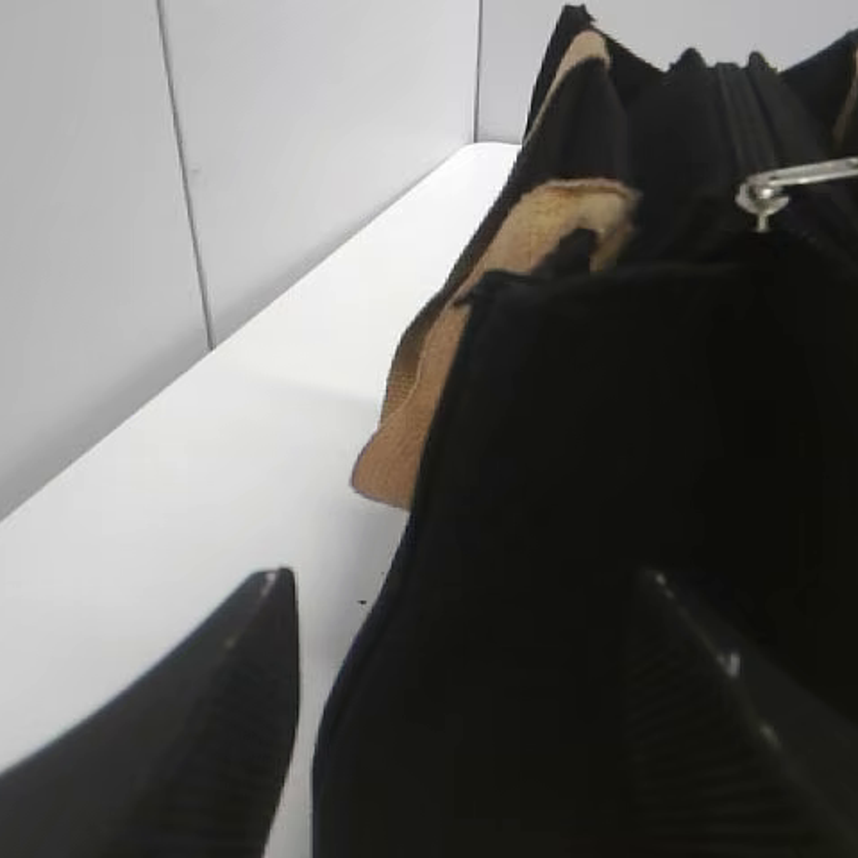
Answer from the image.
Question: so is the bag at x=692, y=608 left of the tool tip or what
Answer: no

